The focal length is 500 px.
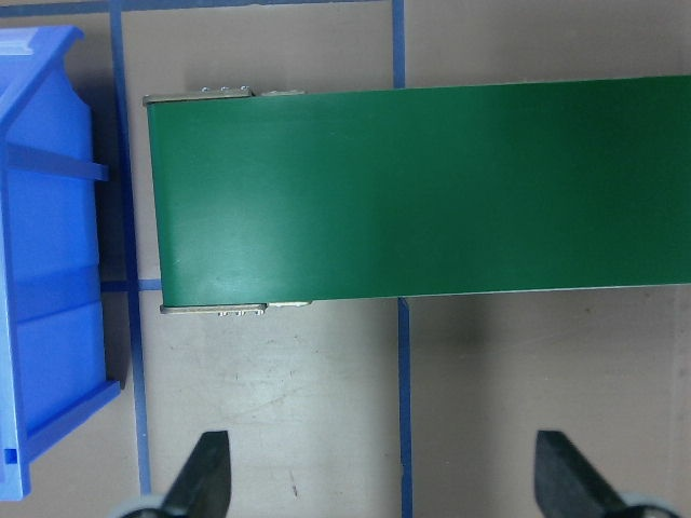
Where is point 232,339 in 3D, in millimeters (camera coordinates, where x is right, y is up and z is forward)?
(-102, -69, 443)

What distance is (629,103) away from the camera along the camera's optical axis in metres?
0.36

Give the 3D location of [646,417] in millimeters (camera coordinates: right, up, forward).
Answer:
(265, -139, 444)

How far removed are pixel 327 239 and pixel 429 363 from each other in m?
0.16

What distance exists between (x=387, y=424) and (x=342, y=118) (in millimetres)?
267

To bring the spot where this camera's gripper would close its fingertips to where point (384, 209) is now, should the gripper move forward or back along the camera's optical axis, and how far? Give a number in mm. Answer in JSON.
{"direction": "forward", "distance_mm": 203}

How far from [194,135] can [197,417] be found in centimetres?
24.9

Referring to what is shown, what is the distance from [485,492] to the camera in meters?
0.45

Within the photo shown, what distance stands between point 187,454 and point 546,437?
394 mm

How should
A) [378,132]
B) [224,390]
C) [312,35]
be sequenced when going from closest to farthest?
1. [378,132]
2. [312,35]
3. [224,390]

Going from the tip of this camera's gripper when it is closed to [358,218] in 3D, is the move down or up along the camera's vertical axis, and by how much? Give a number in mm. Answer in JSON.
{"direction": "up", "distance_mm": 88}

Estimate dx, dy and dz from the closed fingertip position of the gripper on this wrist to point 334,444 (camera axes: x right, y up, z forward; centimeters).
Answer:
(-2.5, -10.7, 29.0)

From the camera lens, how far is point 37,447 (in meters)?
0.33

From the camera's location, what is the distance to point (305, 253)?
36.6 centimetres

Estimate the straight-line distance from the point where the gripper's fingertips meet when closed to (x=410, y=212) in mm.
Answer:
226

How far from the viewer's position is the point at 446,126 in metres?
0.36

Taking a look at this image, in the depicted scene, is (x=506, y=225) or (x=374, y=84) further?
(x=374, y=84)

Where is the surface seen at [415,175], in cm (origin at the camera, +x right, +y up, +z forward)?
(4.8, 6.2, 36.1)

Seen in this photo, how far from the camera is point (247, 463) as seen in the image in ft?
1.49

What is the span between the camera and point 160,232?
367mm

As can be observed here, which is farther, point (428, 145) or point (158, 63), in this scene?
point (158, 63)

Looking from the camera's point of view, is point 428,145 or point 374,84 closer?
point 428,145

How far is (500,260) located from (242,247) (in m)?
0.19

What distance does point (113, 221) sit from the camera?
1.432ft

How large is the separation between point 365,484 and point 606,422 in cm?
22.2

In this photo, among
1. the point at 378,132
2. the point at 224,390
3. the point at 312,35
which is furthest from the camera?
the point at 224,390

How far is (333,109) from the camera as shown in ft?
1.17
